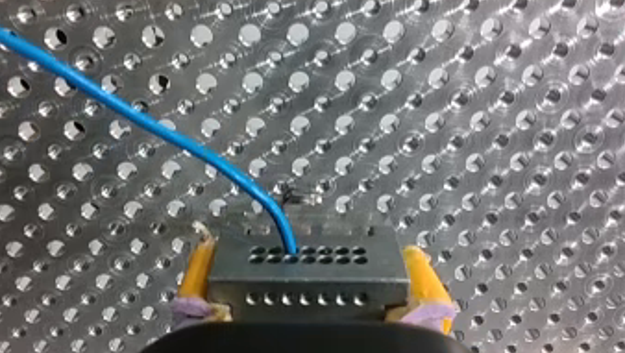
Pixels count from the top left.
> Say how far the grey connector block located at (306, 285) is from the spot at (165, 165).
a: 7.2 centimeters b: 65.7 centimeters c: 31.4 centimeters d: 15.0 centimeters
d
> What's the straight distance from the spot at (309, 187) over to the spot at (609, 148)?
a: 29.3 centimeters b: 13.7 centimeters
b
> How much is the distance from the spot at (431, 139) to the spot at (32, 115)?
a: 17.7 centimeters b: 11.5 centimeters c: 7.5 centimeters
a
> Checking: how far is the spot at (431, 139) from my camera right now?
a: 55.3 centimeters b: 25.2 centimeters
b
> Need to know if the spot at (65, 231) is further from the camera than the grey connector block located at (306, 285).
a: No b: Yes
b
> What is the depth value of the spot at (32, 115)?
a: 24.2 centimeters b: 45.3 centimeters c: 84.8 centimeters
a
